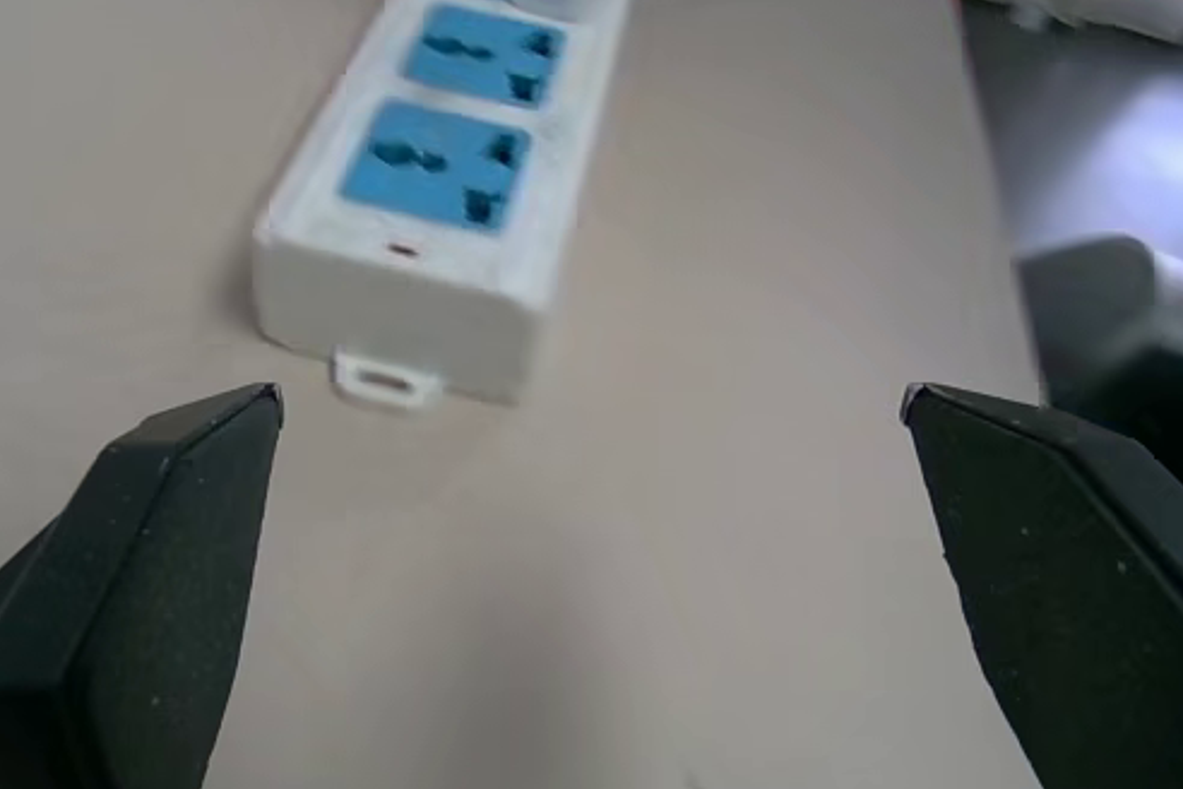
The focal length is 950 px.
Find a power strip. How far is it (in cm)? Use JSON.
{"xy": [412, 234], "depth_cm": 17.3}
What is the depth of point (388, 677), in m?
0.15
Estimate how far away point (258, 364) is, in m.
0.19
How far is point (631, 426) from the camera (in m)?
0.19
